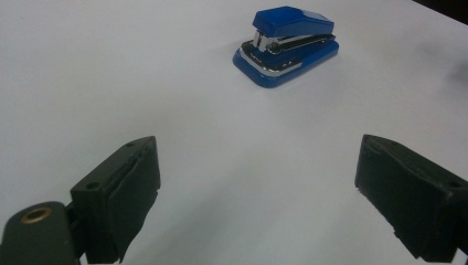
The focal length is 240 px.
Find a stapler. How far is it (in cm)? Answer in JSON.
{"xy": [293, 43], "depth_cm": 23.9}
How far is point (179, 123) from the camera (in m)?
0.186
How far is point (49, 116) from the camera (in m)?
0.169
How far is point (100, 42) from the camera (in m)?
0.228
